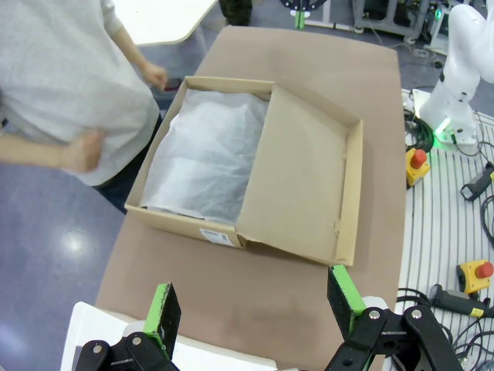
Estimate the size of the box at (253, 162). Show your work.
Actual size ≈ 44.2 cm
Edge pixels: (151, 143), (360, 182)
Apparent size = √((360 - 151)² + (182 - 143)²) = 213 px
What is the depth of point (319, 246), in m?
0.518
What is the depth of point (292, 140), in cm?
53.3
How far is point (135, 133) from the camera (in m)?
0.719
